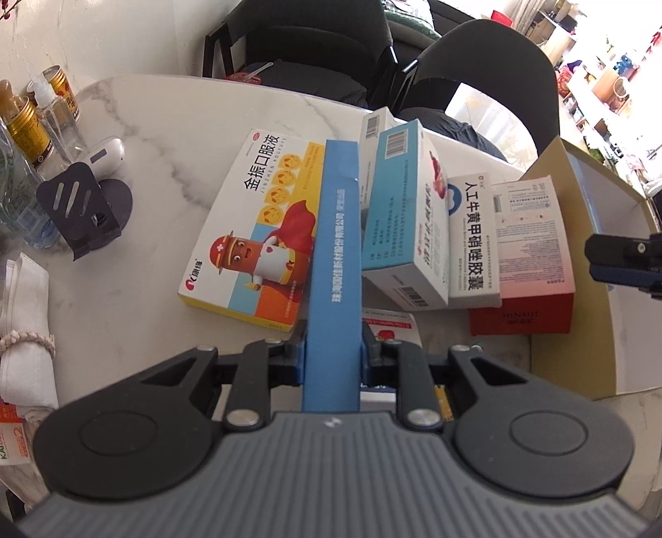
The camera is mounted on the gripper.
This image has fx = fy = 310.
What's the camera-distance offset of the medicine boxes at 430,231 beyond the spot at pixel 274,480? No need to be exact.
6 in
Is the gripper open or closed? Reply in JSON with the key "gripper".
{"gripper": "closed"}
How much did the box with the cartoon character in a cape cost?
Can't tell from the photo.
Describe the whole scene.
A gripper reaches over a pale marbled table where several boxes, many with Chinese writing, are grouped together. Bottles, a dark stand and a rolled white cloth sit on the left, and an open cardboard box is on the right. Dark chairs stand behind the table, with a cluttered area further back.
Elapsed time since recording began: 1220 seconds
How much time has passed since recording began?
1220 seconds have passed since recording began.
